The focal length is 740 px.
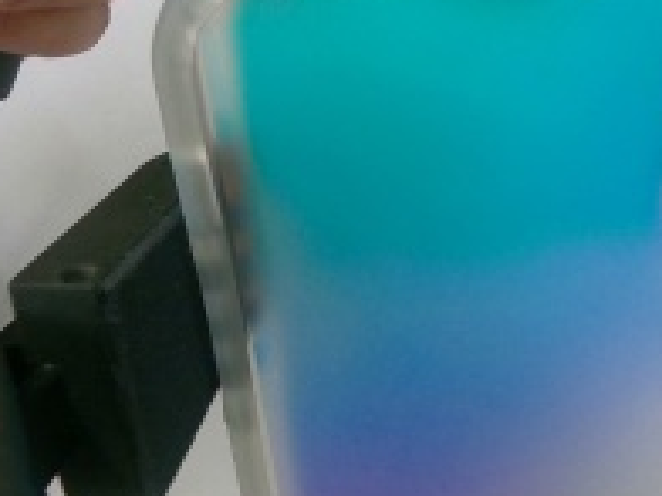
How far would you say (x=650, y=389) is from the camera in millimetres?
78

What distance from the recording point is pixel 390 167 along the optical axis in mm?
72

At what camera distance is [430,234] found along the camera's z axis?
0.245 ft

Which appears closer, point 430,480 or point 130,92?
point 430,480

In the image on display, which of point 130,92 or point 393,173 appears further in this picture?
point 130,92

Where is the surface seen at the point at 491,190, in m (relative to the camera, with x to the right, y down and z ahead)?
(0.016, -0.006, 0.071)

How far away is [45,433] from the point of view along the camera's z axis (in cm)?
7.4

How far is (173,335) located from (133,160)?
28.1cm

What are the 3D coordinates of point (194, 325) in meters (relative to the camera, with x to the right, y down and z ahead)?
(-0.014, 0.008, 0.084)

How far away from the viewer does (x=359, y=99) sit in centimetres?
7.0

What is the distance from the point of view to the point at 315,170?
74mm

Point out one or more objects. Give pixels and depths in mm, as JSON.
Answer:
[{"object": "phone case", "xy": [528, 278], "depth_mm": 74}]

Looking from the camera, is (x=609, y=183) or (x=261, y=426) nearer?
(x=609, y=183)

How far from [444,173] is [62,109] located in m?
0.353

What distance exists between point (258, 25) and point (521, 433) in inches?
2.10

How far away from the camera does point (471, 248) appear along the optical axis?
0.244 feet

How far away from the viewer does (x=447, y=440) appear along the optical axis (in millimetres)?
87

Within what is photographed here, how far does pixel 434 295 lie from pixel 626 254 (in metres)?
0.021
